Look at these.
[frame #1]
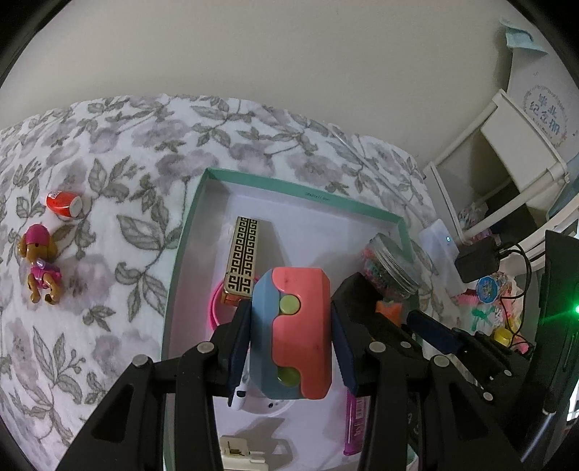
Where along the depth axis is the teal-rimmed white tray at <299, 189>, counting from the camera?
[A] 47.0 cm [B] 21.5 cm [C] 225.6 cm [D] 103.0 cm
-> [B] 21.5 cm
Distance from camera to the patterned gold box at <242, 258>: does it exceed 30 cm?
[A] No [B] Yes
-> [A] No
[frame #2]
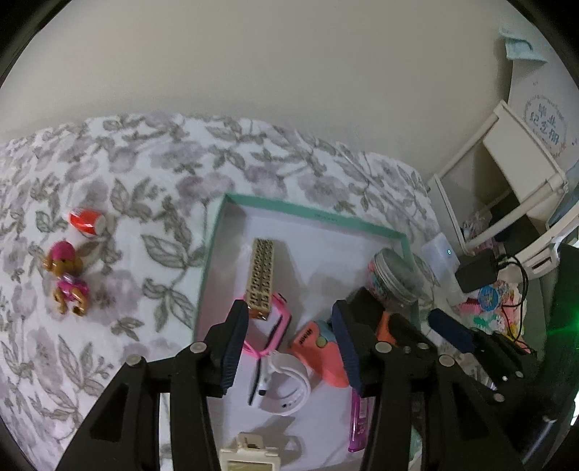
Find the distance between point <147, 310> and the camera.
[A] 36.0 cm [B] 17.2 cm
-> [B] 17.2 cm
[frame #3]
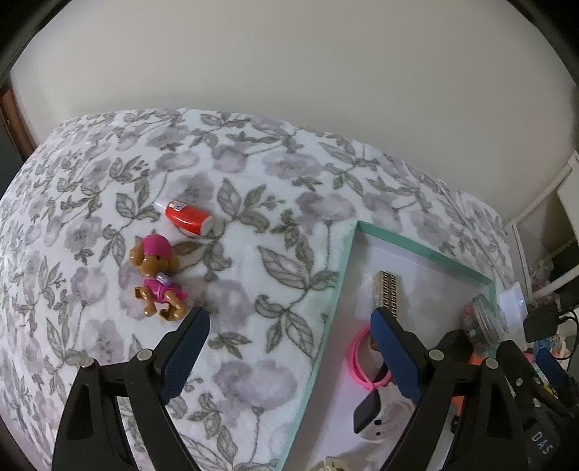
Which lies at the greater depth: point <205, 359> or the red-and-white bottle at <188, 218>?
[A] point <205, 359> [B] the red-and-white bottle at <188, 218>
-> [B] the red-and-white bottle at <188, 218>
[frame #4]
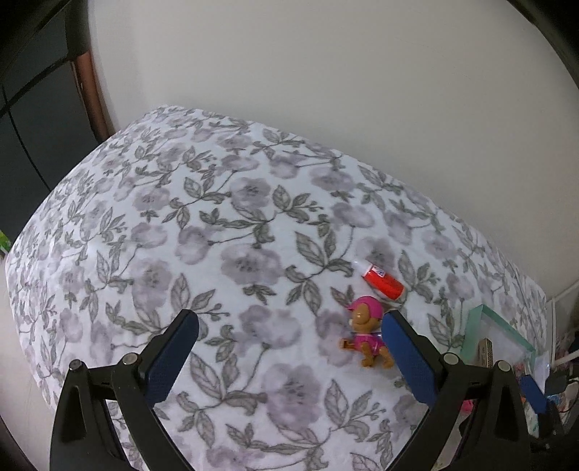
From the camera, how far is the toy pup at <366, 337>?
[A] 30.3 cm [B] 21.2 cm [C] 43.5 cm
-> [B] 21.2 cm
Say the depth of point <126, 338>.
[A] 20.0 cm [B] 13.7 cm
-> [A] 20.0 cm
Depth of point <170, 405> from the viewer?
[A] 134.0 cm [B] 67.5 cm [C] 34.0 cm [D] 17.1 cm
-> [D] 17.1 cm
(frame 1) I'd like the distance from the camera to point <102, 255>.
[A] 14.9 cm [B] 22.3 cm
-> [A] 14.9 cm
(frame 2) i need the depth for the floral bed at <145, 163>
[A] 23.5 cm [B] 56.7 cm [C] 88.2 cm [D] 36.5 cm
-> [A] 23.5 cm
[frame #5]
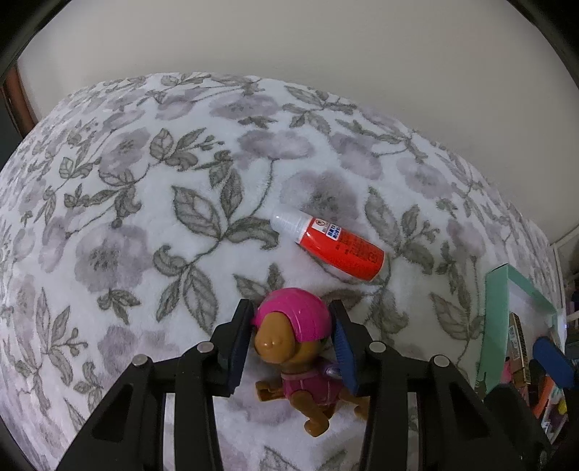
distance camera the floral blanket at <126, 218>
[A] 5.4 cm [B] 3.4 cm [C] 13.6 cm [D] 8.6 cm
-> [C] 13.6 cm
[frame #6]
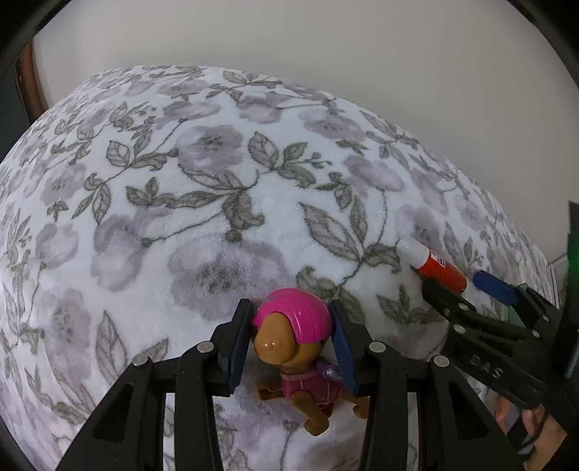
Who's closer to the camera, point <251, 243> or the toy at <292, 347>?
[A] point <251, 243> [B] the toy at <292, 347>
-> [B] the toy at <292, 347>
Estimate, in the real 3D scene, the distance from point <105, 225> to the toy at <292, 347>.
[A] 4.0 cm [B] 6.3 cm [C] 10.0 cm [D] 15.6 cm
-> [D] 15.6 cm
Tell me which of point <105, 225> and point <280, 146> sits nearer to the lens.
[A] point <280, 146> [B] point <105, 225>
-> [B] point <105, 225>
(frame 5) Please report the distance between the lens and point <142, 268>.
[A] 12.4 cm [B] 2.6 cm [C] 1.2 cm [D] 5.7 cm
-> [A] 12.4 cm
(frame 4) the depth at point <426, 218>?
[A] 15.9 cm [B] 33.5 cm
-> [B] 33.5 cm
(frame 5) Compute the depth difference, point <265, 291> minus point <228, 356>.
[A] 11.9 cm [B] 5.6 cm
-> [B] 5.6 cm
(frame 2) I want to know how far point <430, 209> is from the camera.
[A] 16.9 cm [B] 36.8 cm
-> [B] 36.8 cm
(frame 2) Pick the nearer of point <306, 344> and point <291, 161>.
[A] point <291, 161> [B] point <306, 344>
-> [B] point <306, 344>
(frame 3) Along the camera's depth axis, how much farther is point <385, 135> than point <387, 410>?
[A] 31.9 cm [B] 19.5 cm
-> [B] 19.5 cm
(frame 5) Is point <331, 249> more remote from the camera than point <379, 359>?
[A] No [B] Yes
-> [B] Yes
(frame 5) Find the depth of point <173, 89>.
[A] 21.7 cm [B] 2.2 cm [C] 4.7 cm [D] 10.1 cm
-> [A] 21.7 cm
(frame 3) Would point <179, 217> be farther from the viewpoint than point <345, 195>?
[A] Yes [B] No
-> [B] No
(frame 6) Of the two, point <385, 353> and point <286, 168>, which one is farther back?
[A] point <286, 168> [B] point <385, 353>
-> [A] point <286, 168>
